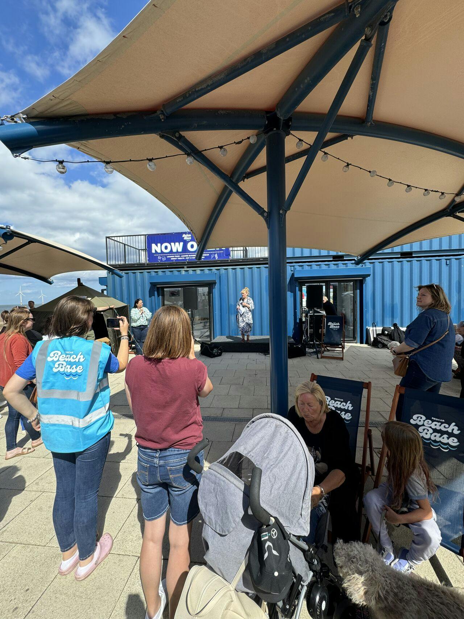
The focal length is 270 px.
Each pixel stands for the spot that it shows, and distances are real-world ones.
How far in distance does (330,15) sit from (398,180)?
117 inches

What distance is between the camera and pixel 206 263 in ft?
37.5

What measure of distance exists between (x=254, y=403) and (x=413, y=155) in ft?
13.6

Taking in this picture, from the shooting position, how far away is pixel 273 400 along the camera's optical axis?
9.37 feet

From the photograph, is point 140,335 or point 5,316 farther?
point 140,335

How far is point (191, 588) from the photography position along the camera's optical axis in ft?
3.54

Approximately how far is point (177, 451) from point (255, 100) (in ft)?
9.58

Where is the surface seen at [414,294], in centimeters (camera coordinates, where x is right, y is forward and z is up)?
(666, 1005, 54)

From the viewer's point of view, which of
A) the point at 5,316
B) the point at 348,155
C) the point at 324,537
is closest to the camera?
the point at 324,537

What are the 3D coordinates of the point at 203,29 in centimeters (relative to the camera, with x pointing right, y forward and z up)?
(-16, 157, 160)

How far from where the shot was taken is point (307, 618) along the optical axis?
1.48 metres

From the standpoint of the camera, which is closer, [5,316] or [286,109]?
[286,109]

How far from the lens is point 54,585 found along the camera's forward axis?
1.68m

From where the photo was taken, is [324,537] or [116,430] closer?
[324,537]

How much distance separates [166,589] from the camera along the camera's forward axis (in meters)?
1.54

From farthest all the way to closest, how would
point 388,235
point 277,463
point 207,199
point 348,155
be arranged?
point 388,235, point 207,199, point 348,155, point 277,463

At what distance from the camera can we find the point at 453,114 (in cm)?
272

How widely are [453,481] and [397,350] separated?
126 centimetres

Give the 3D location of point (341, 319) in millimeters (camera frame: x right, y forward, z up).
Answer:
(3191, 8023, -296)

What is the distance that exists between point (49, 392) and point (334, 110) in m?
2.83

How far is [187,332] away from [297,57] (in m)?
2.21

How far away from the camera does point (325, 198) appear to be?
14.6 ft

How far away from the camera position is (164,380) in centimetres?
145
